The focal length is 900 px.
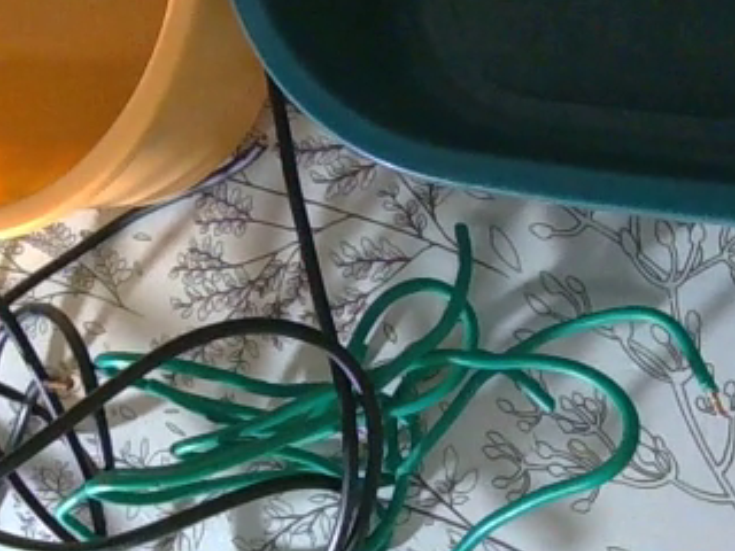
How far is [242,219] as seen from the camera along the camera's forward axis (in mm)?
217

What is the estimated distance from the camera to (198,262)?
0.220 meters

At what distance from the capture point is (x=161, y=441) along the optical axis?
22.3cm

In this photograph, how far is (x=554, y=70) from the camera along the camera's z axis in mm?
191

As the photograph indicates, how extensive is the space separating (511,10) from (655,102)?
36mm

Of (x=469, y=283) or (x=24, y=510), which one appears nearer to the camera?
(x=469, y=283)

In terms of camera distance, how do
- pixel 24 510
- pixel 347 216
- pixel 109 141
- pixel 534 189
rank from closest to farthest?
pixel 534 189 < pixel 109 141 < pixel 347 216 < pixel 24 510

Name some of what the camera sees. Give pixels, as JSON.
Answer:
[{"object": "green cables", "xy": [306, 421]}]

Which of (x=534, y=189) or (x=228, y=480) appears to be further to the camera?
(x=228, y=480)

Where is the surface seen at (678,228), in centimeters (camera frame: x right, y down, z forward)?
(6.4, -1.0, 18.8)

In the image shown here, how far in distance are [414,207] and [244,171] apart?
0.142 feet

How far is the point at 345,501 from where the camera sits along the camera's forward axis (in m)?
0.179

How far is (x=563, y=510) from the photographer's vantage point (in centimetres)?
19.5

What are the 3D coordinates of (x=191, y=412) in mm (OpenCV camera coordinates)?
(-41, 32, 208)

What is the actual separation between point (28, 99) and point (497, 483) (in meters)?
0.154

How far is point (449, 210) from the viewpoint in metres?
0.202

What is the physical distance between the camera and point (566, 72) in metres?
0.191
